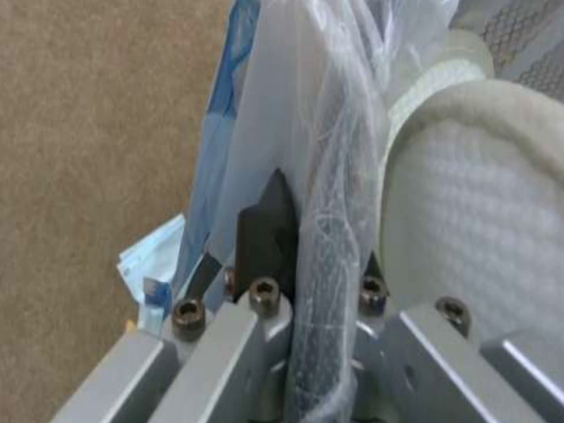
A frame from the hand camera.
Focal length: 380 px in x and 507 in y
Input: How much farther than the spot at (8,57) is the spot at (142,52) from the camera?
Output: 72 mm
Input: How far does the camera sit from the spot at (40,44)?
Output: 387 mm
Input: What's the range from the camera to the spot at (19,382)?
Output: 321 mm
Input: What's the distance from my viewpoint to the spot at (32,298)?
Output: 338 mm
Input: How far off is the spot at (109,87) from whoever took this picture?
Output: 414 mm
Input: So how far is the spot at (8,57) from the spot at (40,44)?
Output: 32 mm
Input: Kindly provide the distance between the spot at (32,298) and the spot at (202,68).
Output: 275 mm
